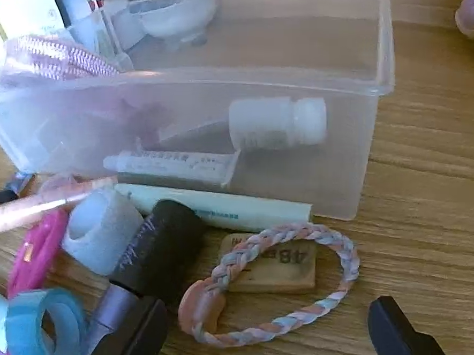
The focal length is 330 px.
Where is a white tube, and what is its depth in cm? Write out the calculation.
Position in the image: (234, 212)
Opposite edges: (210, 225), (213, 192)
Size in the image = sqrt((213 - 210)**2 + (225 - 192)**2) = 33 px
True size ~ 1.5 cm
Distance = focal length * true size / size in the image = 330 * 1.5 / 33 = 15.0 cm
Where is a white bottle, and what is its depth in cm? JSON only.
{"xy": [261, 123], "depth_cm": 11.9}
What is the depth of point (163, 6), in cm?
23.1
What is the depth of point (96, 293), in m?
0.144
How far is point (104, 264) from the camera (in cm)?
13.1
